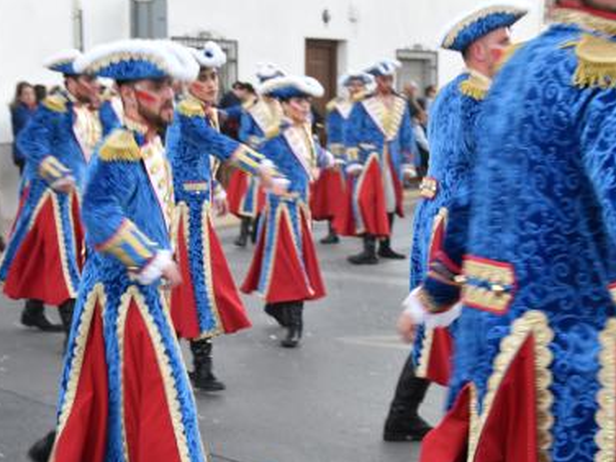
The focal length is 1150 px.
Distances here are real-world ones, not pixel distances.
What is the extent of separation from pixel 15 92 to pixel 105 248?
35.2 feet

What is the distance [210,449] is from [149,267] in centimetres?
159

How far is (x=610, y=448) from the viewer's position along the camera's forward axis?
2449mm

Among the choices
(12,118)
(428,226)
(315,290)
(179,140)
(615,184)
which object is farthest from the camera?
(12,118)

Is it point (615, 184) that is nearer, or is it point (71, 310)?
point (615, 184)

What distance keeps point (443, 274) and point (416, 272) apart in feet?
6.85

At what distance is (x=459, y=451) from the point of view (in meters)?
2.69

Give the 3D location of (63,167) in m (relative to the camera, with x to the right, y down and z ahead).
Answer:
(-1.53, -0.39, 7.19)

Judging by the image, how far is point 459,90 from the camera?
457 cm

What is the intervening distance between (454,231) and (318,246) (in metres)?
10.1

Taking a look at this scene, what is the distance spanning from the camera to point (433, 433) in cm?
276

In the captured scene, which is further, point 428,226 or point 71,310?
point 71,310

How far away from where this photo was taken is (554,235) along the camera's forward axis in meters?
2.51

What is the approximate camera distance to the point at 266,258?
7.80 meters

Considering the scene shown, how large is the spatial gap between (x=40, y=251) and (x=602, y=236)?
5570 millimetres

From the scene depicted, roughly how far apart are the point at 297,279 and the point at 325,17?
1201 centimetres

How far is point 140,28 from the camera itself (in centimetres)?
1512

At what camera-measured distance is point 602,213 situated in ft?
8.12

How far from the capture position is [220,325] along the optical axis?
6.43 meters

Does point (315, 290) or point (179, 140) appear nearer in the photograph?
point (179, 140)

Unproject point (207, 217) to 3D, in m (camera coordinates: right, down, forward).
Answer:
(-0.57, -0.08, 6.56)

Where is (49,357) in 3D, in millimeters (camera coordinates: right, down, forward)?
(-1603, 789, 7170)

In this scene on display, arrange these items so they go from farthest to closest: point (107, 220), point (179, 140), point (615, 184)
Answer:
1. point (179, 140)
2. point (107, 220)
3. point (615, 184)
